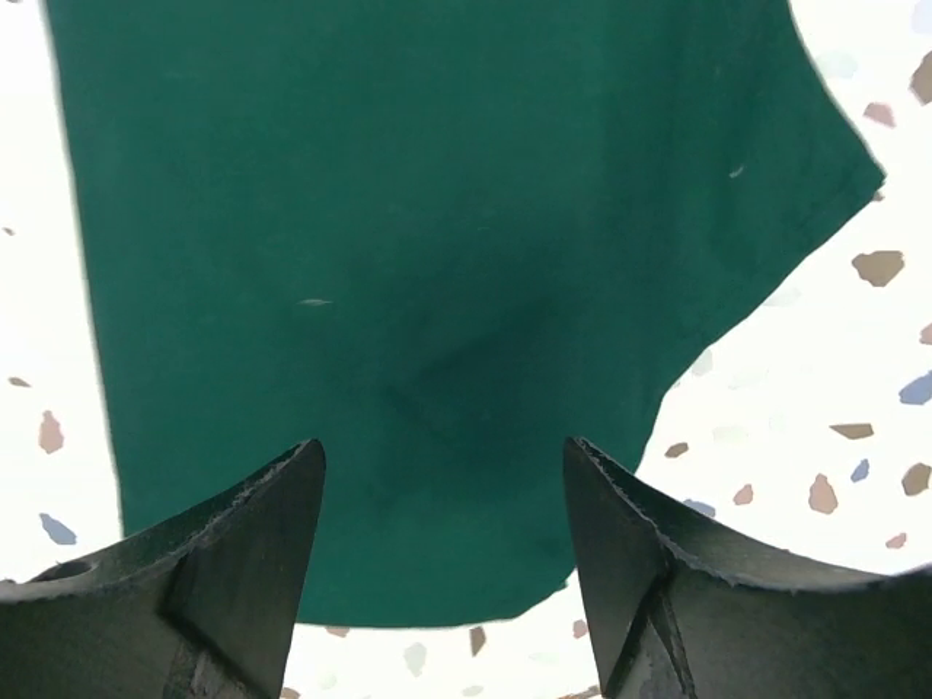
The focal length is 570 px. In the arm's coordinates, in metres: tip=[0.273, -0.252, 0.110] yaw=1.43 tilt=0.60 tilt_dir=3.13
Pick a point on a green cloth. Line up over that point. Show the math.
Green cloth: at (434, 236)
Where the gripper would land: (466, 377)
Error right in the image ≈ -0.010 m
Error up in the image ≈ 0.051 m
Image right, in the arm's axes = (cos(yaw), sin(yaw)) = (cos(1.43), sin(1.43)) = (0.140, 0.990)
Image up, in the arm's axes = (-sin(yaw), cos(yaw)) = (-0.990, 0.140)
Move = error right · image right + error up · image up = -0.010 · (0.140, 0.990) + 0.051 · (-0.990, 0.140) = (-0.052, -0.003) m
Goal = tip + move = (0.273, -0.252) + (-0.052, -0.003) = (0.221, -0.255) m
Length of the move = √((-0.052)² + (-0.003)²) = 0.052 m
Lined up to begin with (within 0.02 m)? 0.052 ≥ 0.02, so no
